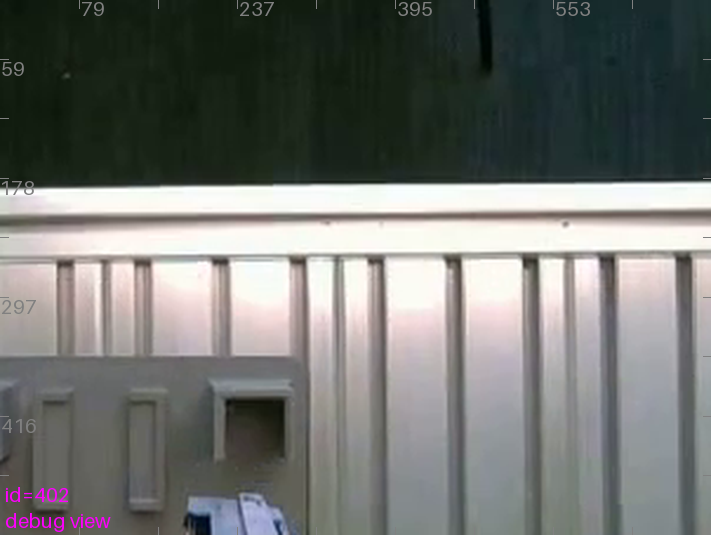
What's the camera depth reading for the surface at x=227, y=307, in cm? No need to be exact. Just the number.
47

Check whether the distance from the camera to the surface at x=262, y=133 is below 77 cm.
no

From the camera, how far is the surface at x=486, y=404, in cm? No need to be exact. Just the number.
49

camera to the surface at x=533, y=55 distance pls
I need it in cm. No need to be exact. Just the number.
138

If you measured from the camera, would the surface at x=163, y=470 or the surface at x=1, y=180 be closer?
surface at x=163, y=470

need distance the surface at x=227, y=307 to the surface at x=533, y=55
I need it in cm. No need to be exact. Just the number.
100

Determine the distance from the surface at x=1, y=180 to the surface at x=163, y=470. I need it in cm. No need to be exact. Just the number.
92

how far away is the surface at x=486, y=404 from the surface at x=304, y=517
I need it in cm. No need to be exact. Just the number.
11

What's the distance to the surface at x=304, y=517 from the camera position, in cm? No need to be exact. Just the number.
47

